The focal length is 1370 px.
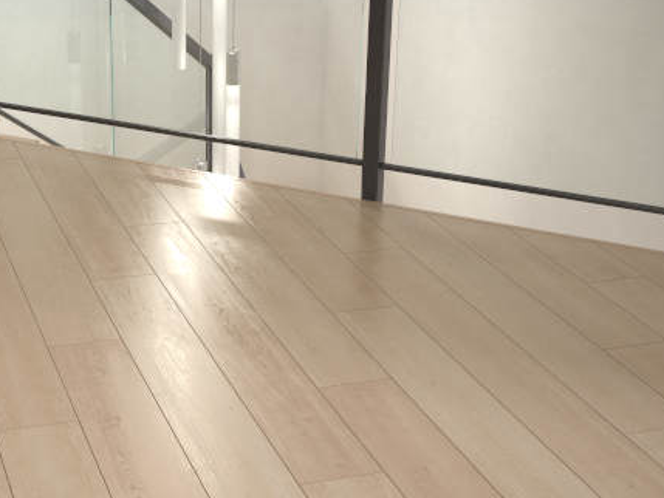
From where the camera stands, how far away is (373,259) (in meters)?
3.81

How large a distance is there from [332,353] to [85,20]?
1815mm

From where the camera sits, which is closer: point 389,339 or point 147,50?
point 389,339

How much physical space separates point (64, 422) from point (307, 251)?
3.80 ft

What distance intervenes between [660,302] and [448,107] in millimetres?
891

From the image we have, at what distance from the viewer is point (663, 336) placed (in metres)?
3.41

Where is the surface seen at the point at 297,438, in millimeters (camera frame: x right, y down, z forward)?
(-72, 392, 2853)

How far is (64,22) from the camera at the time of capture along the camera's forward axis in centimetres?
455

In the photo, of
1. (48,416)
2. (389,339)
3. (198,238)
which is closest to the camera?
(48,416)

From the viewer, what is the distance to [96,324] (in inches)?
132

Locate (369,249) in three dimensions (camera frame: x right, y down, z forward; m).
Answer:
(0.10, 0.00, 3.88)

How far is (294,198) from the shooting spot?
4.27 m

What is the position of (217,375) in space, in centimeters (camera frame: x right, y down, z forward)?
(-26, 29, 311)

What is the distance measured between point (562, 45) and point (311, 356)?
4.16 feet

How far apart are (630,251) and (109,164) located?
1.71m

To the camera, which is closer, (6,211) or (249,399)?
(249,399)

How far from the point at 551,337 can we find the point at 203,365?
85cm

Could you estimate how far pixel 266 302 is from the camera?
11.5ft

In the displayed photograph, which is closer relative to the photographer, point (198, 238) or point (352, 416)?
point (352, 416)

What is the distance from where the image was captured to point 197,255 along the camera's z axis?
379cm

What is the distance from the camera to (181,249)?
383 cm

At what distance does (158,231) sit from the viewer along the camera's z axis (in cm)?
396

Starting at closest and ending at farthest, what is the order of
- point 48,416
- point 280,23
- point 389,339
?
point 48,416 < point 389,339 < point 280,23
